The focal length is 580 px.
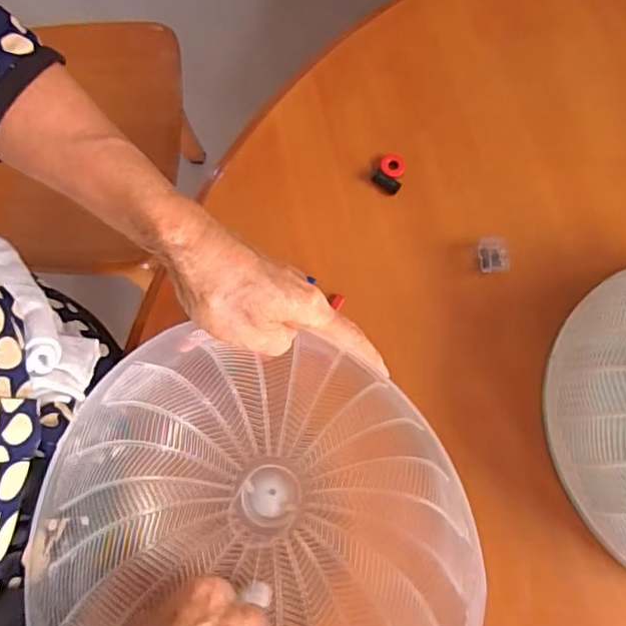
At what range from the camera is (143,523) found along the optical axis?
42.8cm

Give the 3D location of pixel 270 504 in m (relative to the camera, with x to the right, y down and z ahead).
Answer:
(-0.030, 0.135, 0.444)

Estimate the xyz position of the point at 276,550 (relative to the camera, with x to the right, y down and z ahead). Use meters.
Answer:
(-0.025, 0.165, 0.442)

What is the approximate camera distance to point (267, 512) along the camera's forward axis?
17.46 inches

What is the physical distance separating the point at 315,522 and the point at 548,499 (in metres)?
0.177

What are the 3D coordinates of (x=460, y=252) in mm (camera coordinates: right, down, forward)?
(128, -56, 497)

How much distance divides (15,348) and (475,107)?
1.436 ft

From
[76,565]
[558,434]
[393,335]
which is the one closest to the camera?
[76,565]

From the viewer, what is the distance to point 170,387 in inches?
15.78

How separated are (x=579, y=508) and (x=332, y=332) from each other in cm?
24.3

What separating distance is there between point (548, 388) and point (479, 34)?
13.51 inches

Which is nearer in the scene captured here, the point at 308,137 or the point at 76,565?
the point at 76,565

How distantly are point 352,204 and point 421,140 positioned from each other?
0.299ft

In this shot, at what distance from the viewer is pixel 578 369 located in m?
0.415

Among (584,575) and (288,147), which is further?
(288,147)

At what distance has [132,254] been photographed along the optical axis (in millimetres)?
822

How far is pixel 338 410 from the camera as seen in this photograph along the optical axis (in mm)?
422

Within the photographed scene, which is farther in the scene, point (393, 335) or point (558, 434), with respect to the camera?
point (393, 335)

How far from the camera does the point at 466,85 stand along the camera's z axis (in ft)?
1.733

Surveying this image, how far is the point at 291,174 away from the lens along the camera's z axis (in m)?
0.509

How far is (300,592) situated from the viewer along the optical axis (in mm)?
436

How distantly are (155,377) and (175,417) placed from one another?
5.1 cm

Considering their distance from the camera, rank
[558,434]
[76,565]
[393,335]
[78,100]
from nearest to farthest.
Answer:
[78,100] < [76,565] < [558,434] < [393,335]
